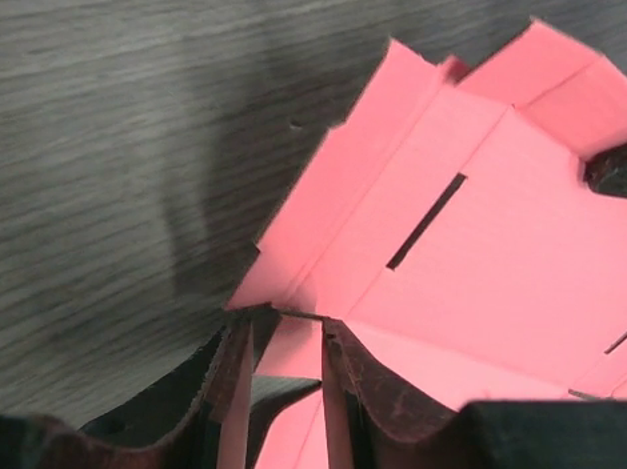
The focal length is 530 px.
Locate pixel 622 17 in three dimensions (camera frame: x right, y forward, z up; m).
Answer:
(0.133, 0.233, 0.093)

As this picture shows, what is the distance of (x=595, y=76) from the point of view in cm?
12.6

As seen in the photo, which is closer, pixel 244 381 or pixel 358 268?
pixel 244 381

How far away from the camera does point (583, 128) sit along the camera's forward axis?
0.473 ft

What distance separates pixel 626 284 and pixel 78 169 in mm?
192

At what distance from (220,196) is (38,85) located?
0.050m

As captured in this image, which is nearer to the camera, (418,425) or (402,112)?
(418,425)

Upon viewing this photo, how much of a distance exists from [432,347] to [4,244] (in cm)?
13.8

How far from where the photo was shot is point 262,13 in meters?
0.141

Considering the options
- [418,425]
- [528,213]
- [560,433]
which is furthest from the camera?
[528,213]

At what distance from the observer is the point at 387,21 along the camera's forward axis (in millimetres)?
164

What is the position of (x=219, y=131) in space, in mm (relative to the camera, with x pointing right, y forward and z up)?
(-25, 139, 27)

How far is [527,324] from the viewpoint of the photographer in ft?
0.636

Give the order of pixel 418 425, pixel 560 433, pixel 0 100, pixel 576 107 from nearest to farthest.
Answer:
pixel 560 433 → pixel 418 425 → pixel 0 100 → pixel 576 107

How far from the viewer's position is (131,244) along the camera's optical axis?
13.0 centimetres

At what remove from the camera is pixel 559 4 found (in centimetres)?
20.9

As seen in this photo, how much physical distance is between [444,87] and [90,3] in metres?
0.083

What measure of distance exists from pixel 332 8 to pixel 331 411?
111mm

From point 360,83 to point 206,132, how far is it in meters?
0.053

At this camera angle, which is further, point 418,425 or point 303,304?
point 303,304

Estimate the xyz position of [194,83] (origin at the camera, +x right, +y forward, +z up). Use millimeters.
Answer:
(-30, 133, 38)

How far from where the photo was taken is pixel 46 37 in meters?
0.113

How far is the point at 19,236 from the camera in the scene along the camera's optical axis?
0.380 feet
